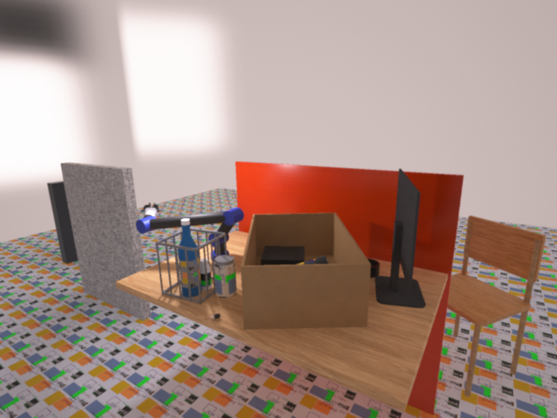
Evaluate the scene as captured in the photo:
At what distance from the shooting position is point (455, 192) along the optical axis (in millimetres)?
1374

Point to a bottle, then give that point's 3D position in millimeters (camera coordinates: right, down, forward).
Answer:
[203, 274], at (-297, 261, 1307)

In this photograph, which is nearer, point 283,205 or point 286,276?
point 286,276

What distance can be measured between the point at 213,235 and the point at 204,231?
0.675ft

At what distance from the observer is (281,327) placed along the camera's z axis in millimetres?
1067

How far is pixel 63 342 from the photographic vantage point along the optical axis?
2.258 metres

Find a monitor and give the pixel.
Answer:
[402, 251]

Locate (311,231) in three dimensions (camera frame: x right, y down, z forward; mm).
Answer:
(161, 110, 1608)

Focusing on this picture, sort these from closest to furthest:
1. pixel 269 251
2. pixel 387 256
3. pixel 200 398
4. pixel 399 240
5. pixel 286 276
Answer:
pixel 286 276, pixel 399 240, pixel 269 251, pixel 387 256, pixel 200 398

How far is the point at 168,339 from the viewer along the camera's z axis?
2267mm

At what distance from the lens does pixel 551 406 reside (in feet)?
5.539

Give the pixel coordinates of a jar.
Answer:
[225,276]

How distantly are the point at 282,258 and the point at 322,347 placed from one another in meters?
0.497

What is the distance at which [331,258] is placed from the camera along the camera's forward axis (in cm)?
159.8

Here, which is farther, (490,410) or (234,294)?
(490,410)

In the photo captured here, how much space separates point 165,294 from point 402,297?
900 millimetres

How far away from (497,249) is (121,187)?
2395mm

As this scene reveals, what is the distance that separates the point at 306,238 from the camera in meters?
1.617

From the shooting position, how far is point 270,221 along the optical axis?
159.3 cm

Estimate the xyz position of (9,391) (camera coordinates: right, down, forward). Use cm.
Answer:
(-150.6, 102.3, 184.4)
